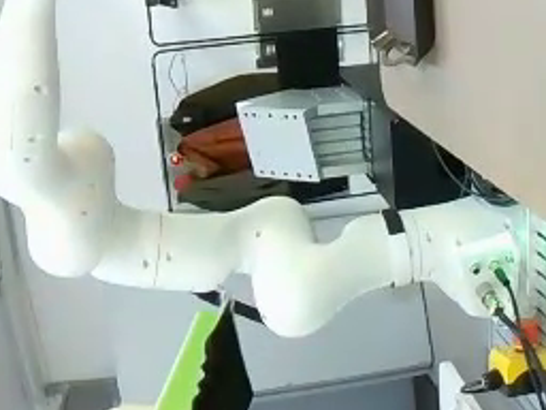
* **the spot at pixel (67,332) depth value:** 4.6 meters
* **depth reading for the spot at pixel (265,274):** 1.1 meters
* **distant one of the spot at pixel (139,118), the spot at pixel (65,227):** the spot at pixel (139,118)
* **distance from camera to the spot at pixel (242,218):** 1.1 meters
